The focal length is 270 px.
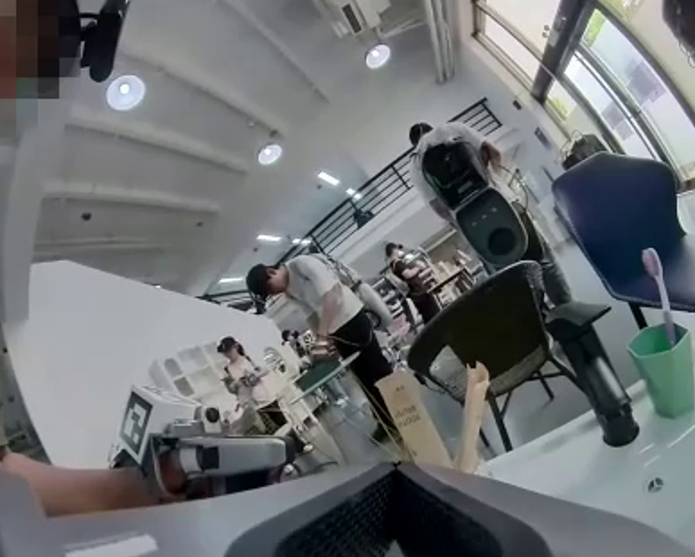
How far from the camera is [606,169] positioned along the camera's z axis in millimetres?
618

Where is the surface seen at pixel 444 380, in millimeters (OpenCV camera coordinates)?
(300, 316, 772)

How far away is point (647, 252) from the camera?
7.50 inches

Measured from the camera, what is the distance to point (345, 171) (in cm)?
600.2

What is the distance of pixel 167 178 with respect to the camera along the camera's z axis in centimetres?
499.6

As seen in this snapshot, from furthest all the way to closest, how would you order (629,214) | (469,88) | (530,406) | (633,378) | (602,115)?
(469,88) → (602,115) → (530,406) → (633,378) → (629,214)

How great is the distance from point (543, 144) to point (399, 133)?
2891 mm

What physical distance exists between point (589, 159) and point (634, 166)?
150mm

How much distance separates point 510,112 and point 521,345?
5638mm

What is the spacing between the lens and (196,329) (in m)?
3.906

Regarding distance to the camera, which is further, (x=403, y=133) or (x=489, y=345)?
(x=403, y=133)

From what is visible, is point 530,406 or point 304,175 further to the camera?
point 304,175

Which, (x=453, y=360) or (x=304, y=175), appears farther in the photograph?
(x=304, y=175)

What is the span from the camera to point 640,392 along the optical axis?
0.641ft

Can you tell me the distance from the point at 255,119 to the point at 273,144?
61.4cm

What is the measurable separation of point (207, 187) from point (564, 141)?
678.8cm

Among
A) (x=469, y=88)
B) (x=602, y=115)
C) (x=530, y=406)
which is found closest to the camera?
(x=530, y=406)

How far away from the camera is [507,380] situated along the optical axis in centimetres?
64.0

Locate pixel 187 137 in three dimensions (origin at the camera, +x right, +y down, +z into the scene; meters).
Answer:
(-2.930, -2.598, 4.645)

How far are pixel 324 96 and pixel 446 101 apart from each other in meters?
2.499

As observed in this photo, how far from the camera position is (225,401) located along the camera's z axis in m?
3.275

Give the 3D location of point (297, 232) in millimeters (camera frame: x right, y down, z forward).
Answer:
(-1202, -1098, 6672)

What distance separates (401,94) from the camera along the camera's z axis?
5.236m
